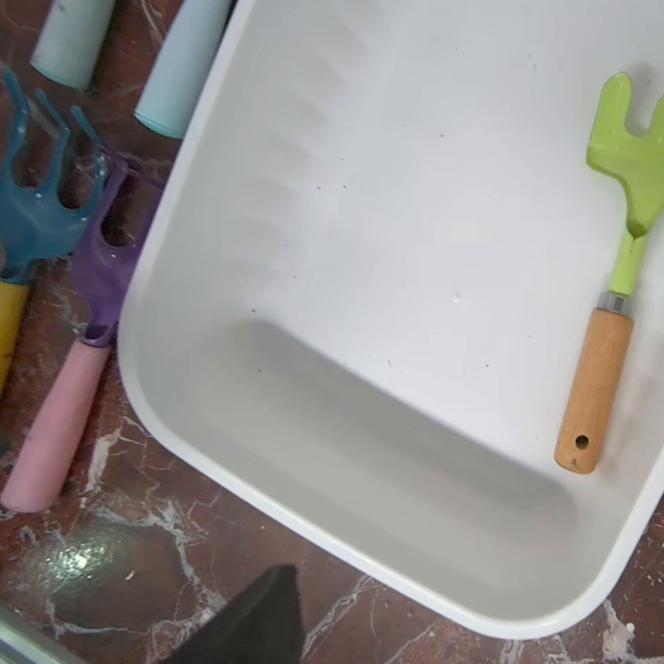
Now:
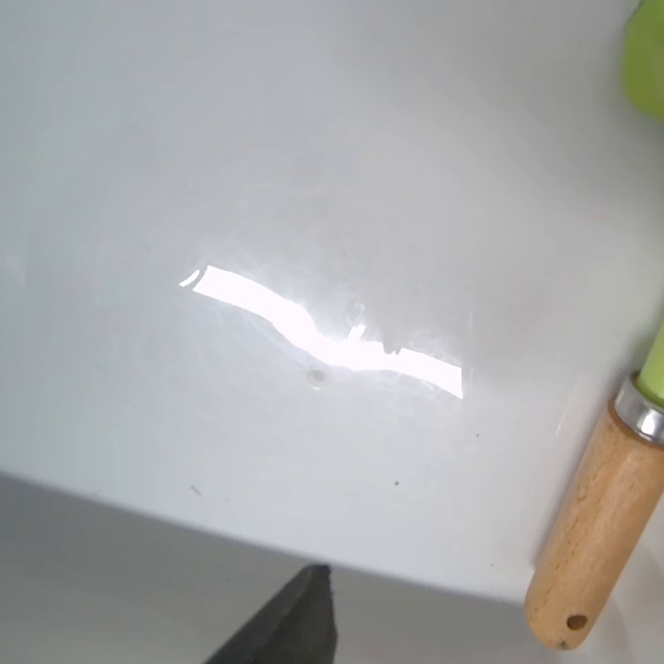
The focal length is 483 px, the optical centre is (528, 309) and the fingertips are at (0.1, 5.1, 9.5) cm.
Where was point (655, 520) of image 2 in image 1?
[626, 380]
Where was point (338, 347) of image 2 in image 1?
[469, 281]
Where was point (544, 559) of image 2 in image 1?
[565, 416]
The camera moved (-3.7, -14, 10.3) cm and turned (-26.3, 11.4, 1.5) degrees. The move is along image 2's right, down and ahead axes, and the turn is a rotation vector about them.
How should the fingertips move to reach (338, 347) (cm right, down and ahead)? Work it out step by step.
Same point in image 1: (469, 281)
Lens distortion: small
Without the rotation = (469, 281) rotated by (26.3, -11.4, -1.5) degrees = (344, 29)
Parallax in y = 29 - 347 = -318 px
Pixels from centre = 29 - 309 = -280 px
Depth = (focal length · move down - pixels from centre · move ahead) / parallax = (483 · (-14) - (-280) · 10.3) / (-318) = (-6762 - (-2884)) / (-318) = -3878 / (-318) = 12.2 cm
Right of the camera = (x - centre x) · depth / focal length = (338 - 528) · 12.2 / 483 = -4.8 cm
Down from the camera = (y - centre y) · depth / focal length = (347 - 309) · 12.2 / 483 = 1.0 cm
Offset = (right, down, depth) - fingertips = (-4.8, 1.0, 12.2) - (0.1, 5.1, 9.5) = (-4.9, -4.1, 2.7) cm
Would the fingertips close on that exact spot? no
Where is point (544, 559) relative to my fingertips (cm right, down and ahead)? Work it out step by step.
Same point in image 1: (565, 416)
Lens distortion: small
Without the rotation = (565, 416) rotated by (26.3, -11.4, -1.5) degrees = (467, 190)
Parallax in y = 190 - 559 = -369 px
Pixels from centre = 190 - 309 = -119 px
Depth = (focal length · move down - pixels from centre · move ahead) / parallax = (483 · (-14) - (-119) · 10.3) / (-369) = (-6762 - (-1225.7)) / (-369) = -5536.3 / (-369) = 15.0 cm
Right of the camera ≈ 0.5 cm
Down from the camera ≈ 7.2 cm
Offset = (right, down, depth) - fingertips = (0.5, 7.2, 15.0) - (0.1, 5.1, 9.5) = (0.4, 2.1, 5.5) cm
Would the fingertips close on that exact spot? no
